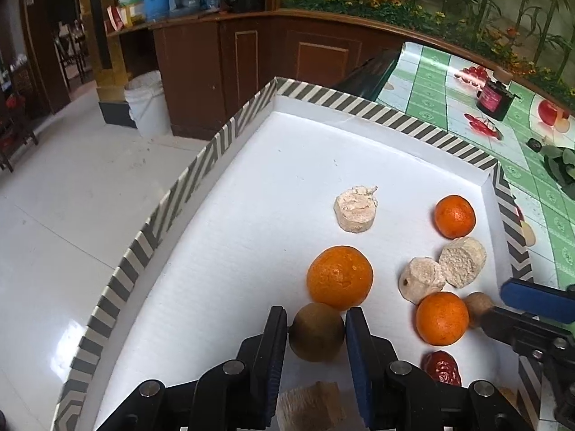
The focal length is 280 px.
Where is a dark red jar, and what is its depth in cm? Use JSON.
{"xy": [495, 99], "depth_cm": 34.4}
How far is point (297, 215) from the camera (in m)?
0.181
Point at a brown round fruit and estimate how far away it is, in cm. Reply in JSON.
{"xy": [316, 332], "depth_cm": 11.6}
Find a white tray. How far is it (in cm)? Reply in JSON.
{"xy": [209, 153], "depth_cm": 15.6}
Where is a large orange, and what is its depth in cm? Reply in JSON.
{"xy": [340, 276], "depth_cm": 13.2}
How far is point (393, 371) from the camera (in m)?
0.077
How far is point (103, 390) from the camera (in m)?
0.096
